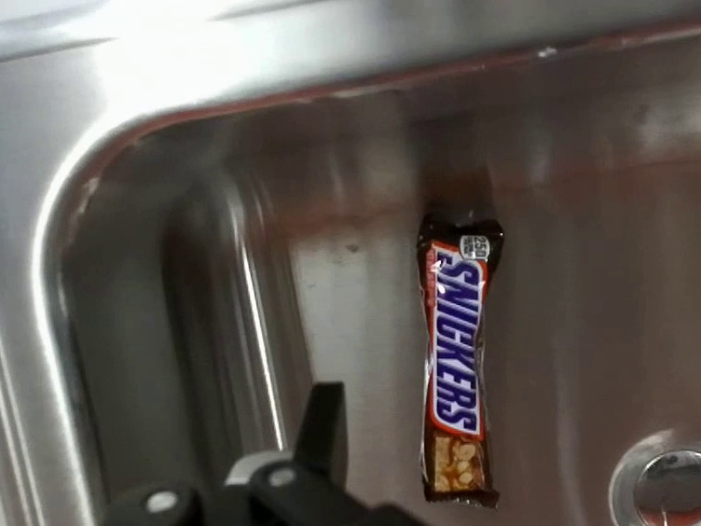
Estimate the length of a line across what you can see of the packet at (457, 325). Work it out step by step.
Actual span ~ 12.4 cm
Endpoints: (454, 501), (460, 225)
Span in the image = sqrt((460 - 454)**2 + (501 - 225)**2) = 276 px
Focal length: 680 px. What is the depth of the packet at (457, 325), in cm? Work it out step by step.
Distance = focal length * actual span / span in the image = 680 * 12.4 / 276 = 30.6 cm
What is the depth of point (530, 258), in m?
0.307
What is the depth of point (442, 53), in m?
0.192
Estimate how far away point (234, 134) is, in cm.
23.0
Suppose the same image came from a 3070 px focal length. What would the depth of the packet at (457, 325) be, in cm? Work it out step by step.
Distance = focal length * actual span / span in the image = 3070 * 12.4 / 276 = 137.9 cm
